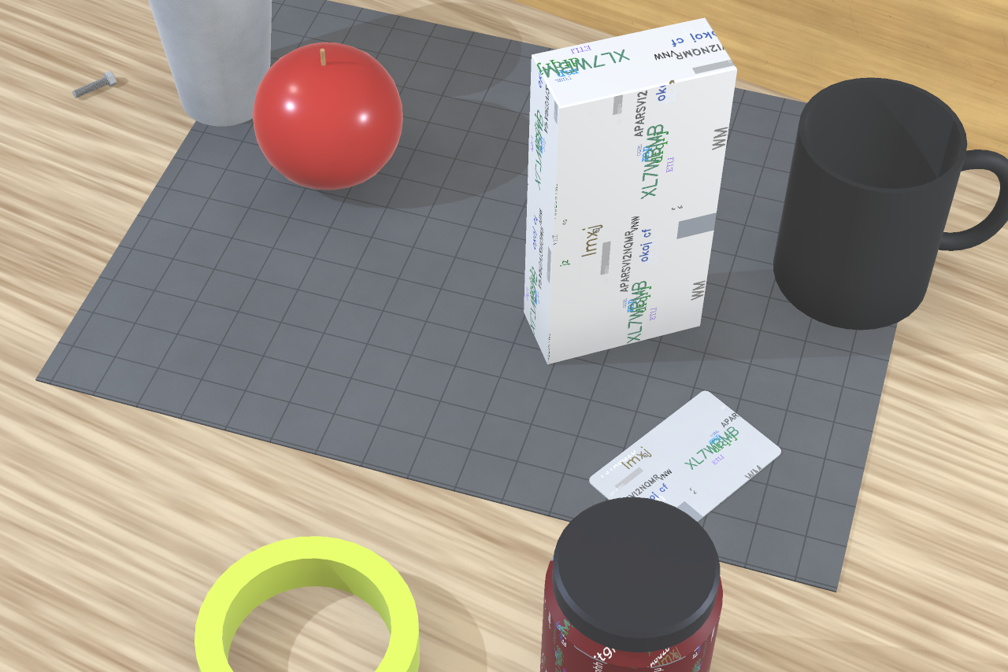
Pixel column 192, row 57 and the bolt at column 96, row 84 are 9.3 cm apart.
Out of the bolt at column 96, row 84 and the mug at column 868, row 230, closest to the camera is the mug.
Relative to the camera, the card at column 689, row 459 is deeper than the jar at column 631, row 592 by 17.1 cm.
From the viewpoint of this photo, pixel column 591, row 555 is 74.0 cm away.
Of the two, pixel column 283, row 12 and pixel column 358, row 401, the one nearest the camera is pixel column 358, row 401.
